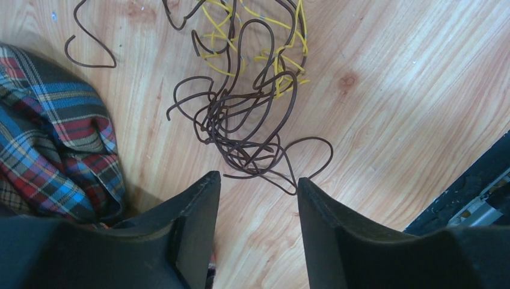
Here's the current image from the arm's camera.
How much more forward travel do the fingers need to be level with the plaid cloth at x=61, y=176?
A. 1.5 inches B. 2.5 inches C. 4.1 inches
A

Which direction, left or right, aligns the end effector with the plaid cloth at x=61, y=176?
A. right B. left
B

